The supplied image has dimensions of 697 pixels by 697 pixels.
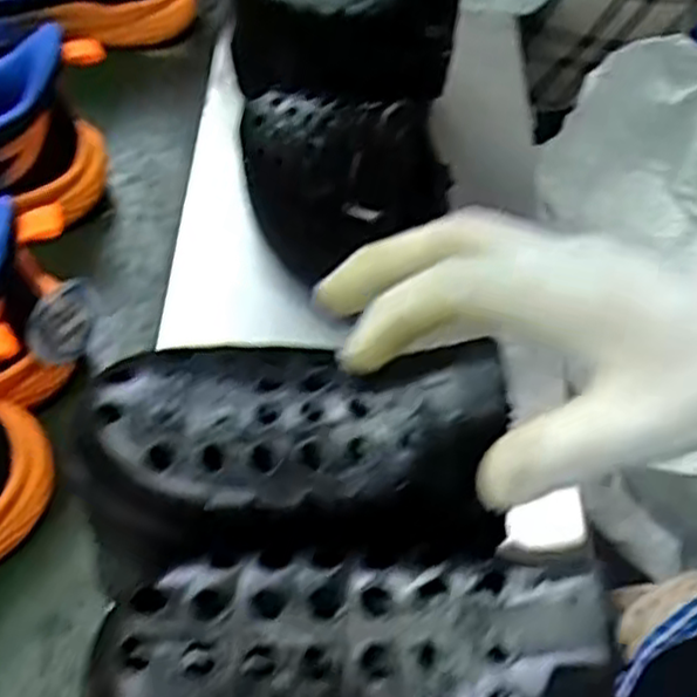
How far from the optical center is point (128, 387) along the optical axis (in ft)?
0.920

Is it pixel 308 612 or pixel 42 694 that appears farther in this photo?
pixel 42 694

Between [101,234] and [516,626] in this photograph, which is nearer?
[516,626]

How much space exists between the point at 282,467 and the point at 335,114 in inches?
10.86

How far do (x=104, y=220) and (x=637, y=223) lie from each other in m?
0.589

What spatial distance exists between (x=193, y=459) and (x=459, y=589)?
0.299ft

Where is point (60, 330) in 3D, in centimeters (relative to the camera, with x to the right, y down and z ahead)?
(-15.8, -1.0, 46.3)

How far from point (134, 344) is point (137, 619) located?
0.989 feet

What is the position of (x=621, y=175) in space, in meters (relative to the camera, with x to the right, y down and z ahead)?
(0.305, -0.193, 0.935)

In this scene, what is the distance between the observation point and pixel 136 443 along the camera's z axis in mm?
269

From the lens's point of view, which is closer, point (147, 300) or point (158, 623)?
point (158, 623)

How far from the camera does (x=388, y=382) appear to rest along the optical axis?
0.274 m

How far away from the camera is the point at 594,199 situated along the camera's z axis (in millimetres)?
883

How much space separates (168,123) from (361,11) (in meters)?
0.215

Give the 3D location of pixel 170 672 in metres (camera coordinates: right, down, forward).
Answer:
(-0.048, 0.088, 0.231)

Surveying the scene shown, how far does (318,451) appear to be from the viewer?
10.43 inches

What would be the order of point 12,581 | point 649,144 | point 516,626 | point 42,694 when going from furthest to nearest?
point 649,144, point 12,581, point 42,694, point 516,626

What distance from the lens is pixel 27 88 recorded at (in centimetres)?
49.4

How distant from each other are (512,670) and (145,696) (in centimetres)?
9.8

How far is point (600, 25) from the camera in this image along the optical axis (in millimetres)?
958

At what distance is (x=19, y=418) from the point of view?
0.439m

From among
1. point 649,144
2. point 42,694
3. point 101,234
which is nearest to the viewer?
point 42,694

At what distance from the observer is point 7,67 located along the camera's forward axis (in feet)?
1.660
